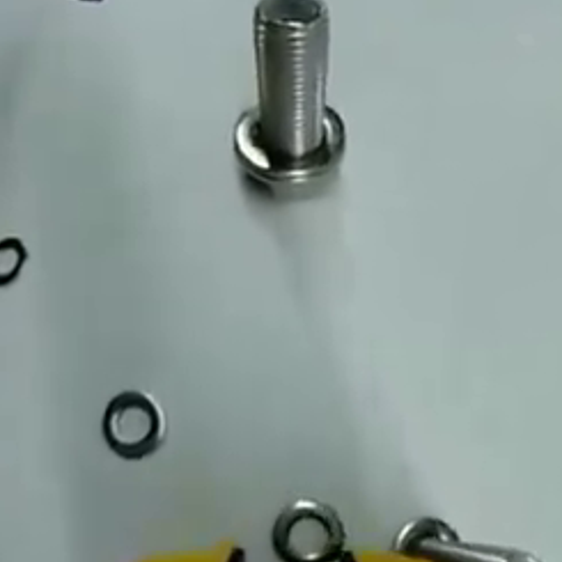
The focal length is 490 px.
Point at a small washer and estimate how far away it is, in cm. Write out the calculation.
Pixel: (301, 512)
Opposite edges: (274, 544), (340, 522)
Size in the image = √((340 - 274)² + (544 - 522)²) = 70 px
True size ≈ 1.9 cm
Depth = focal length × true size / size in the image = 490 × 1.9 / 70 = 13.3 cm
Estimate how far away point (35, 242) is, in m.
0.16
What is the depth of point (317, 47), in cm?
10.5
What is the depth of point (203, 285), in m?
0.15
